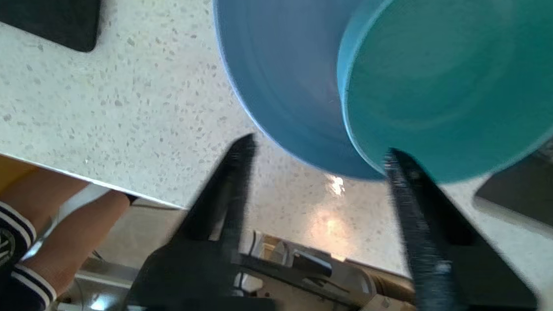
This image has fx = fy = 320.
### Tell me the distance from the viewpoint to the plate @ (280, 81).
The camera sees the plate @ (280, 81) at a depth of 20.1 cm.

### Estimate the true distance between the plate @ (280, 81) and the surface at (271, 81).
The direct distance between the plate @ (280, 81) and the surface at (271, 81) works out to 0.7 cm.

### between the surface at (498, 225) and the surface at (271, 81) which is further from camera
In this photo, of the surface at (498, 225) and the surface at (271, 81), the more distant one is the surface at (498, 225).

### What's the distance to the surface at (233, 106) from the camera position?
By my estimate, the surface at (233, 106) is 21.9 cm from the camera.

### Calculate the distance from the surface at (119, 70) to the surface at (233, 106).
The distance of the surface at (119, 70) from the surface at (233, 106) is about 7.3 cm.

